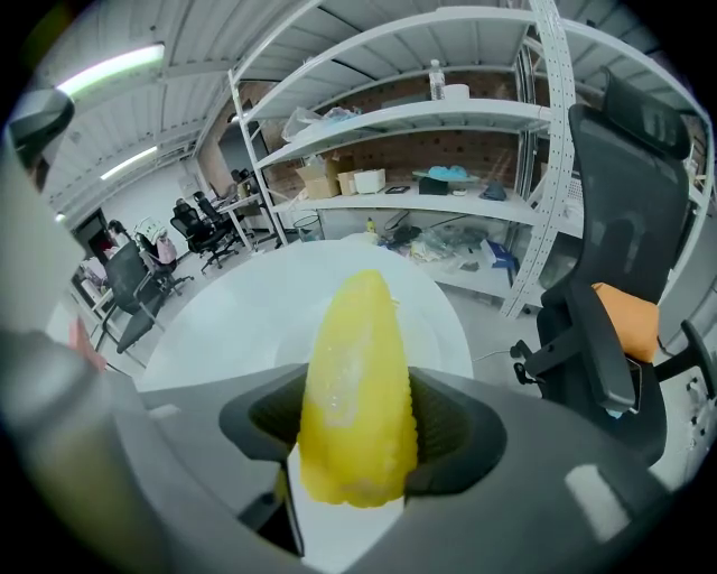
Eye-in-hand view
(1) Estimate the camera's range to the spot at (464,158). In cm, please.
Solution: approx. 87.8 centimeters
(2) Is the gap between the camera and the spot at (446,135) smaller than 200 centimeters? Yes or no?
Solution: yes
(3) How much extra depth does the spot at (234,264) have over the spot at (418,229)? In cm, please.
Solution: approx. 75.8 centimeters
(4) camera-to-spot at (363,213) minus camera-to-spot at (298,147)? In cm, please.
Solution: approx. 67.9 centimeters
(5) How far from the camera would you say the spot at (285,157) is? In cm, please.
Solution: approx. 105.0 centimeters
